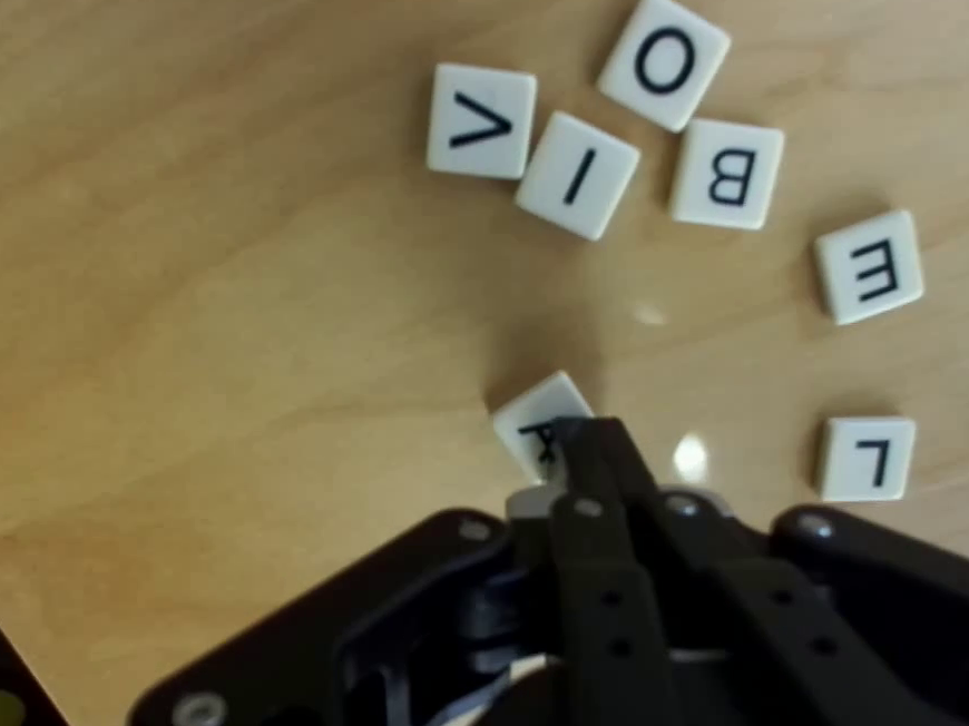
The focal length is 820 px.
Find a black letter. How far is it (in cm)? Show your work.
Location: (659, 35)
Edges: (635, 60), (694, 60)
Size in pixels = 694 - 635 = 59 px
Actual size ≈ 1.1 cm
Distance = focal length × actual size / size in pixels = 820 × 1.1 / 59 = 15.3 cm
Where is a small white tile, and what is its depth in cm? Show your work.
Location: (586, 159)
Edges: (554, 223), (599, 129)
Size in pixels = √((599 - 554)² + (223 - 129)²) = 104 px
Actual size ≈ 1.9 cm
Distance = focal length × actual size / size in pixels = 820 × 1.9 / 104 = 15.0 cm
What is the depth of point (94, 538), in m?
0.176
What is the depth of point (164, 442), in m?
0.170
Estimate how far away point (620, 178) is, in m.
0.154
